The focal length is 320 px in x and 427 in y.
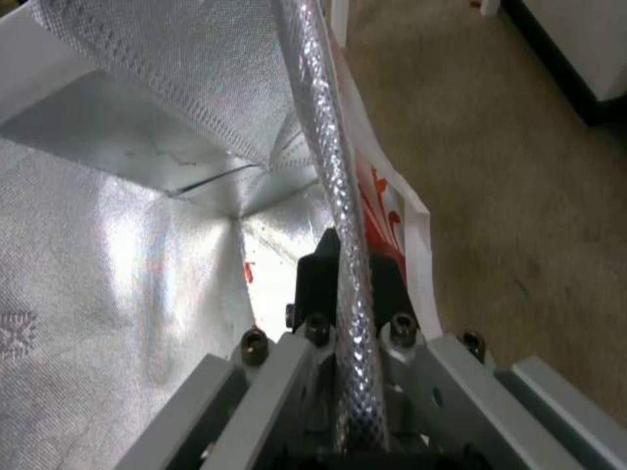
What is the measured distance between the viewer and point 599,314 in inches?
25.08

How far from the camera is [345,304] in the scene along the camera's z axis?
0.095m

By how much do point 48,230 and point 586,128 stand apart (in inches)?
43.86

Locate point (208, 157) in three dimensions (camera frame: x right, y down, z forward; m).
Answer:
(-0.074, -0.042, 0.224)

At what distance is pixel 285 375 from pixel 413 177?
2.548ft

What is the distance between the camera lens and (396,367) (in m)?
0.093

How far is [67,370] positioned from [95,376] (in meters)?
0.016

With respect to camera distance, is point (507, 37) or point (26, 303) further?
point (507, 37)

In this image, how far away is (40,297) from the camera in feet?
0.647

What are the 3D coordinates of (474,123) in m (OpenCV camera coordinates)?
(0.441, -0.233, 0.859)

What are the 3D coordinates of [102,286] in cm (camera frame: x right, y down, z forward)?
(-14.9, 2.6, 22.4)

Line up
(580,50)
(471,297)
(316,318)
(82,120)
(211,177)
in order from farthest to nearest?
(580,50), (471,297), (211,177), (82,120), (316,318)

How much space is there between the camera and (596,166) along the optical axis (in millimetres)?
781

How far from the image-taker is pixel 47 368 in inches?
7.68

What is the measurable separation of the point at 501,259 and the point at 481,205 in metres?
0.112

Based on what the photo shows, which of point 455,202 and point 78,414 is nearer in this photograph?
point 78,414

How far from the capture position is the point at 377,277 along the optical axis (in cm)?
11.7

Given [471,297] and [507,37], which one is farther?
[507,37]

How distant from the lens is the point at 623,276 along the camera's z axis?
667 millimetres

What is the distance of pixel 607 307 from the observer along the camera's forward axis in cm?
64.2

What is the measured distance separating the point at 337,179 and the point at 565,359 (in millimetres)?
721

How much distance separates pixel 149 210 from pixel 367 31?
3.259ft

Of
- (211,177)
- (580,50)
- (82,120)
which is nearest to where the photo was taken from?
(82,120)
